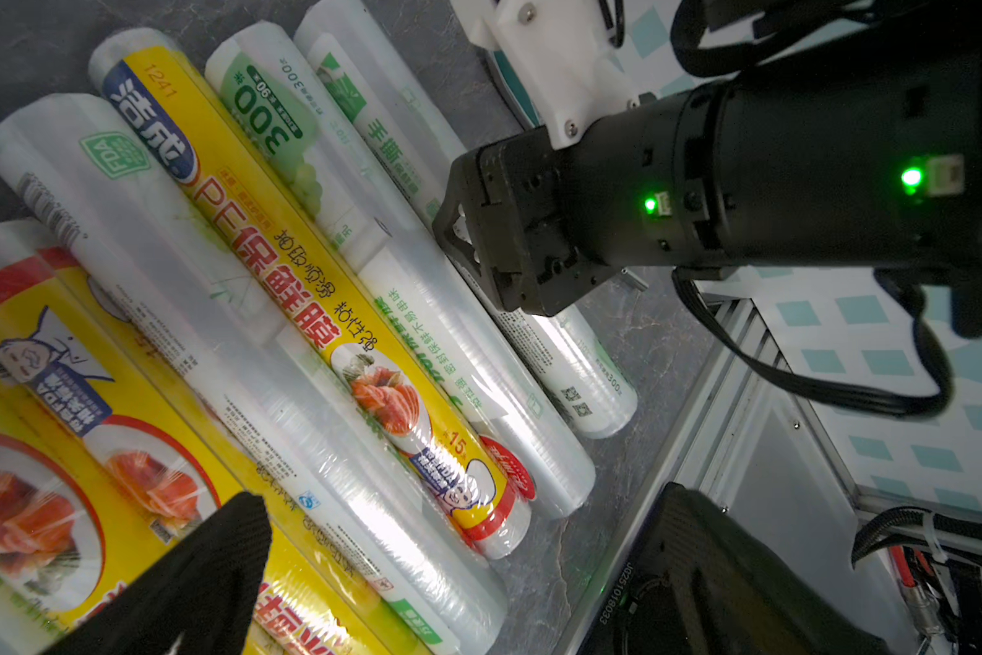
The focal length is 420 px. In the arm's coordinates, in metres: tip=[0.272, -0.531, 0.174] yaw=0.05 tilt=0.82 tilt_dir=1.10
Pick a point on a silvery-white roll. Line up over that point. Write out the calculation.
Silvery-white roll: pixel (90, 179)
Spot straight below the gripper: (342, 450)
Error right in the image: about -0.105 m
Error up in the image: about 0.101 m
Image right, in the arm's axes = (cos(yaw), sin(yaw)) = (cos(0.05), sin(0.05)) = (0.999, 0.050)
Image up, in the arm's axes = (-sin(yaw), cos(yaw)) = (-0.050, 0.999)
Move = error right * image right + error up * image up = -0.105 * (0.999, 0.050) + 0.101 * (-0.050, 0.999) = (-0.110, 0.096) m
Goal = tip + move = (0.272, -0.531) + (-0.110, 0.096) = (0.162, -0.435) m
Length of the move = sqrt((-0.110)^2 + 0.096^2) = 0.146 m
Already lined up (within 0.02 m)? 0.146 >= 0.02, so no
